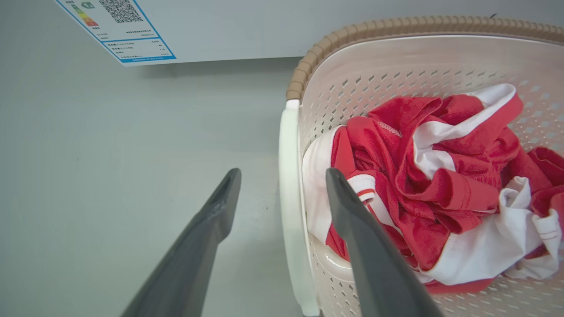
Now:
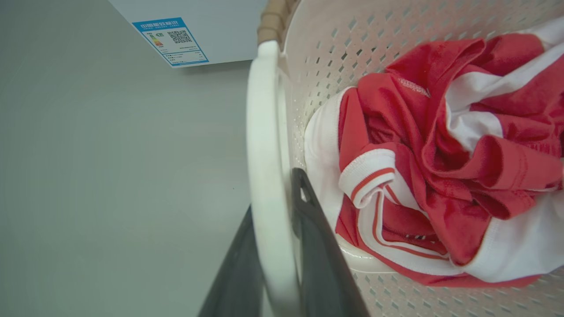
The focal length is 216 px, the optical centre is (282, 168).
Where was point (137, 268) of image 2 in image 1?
out of view
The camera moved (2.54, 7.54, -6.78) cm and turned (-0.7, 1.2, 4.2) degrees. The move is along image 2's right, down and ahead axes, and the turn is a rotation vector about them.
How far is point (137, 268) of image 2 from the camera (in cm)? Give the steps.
Same point in image 1: out of view, so can't triangulate
Estimated depth ≈ 26.4 cm
